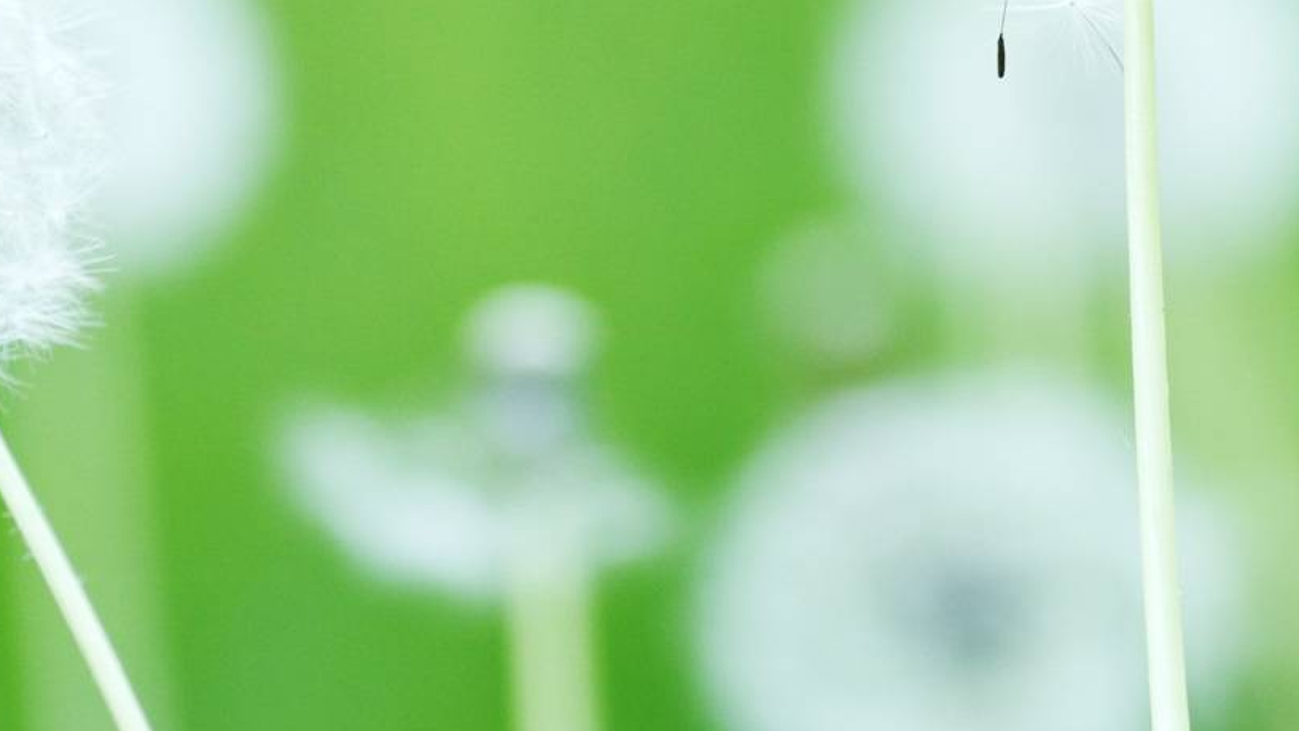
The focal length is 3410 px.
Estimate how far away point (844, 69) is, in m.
0.30
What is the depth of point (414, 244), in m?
0.30
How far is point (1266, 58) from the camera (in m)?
0.30
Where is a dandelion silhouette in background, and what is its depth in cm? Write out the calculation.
Pixel: (946, 607)
Opposite edges: (702, 664), (1226, 537)
Size in the image = √((1226 − 702)² + (664 − 537)²) = 539 px
Actual size ≈ 4.6 cm
Distance = focal length × actual size ÷ size in the image = 3410 × 4.6 ÷ 539 = 29.1 cm
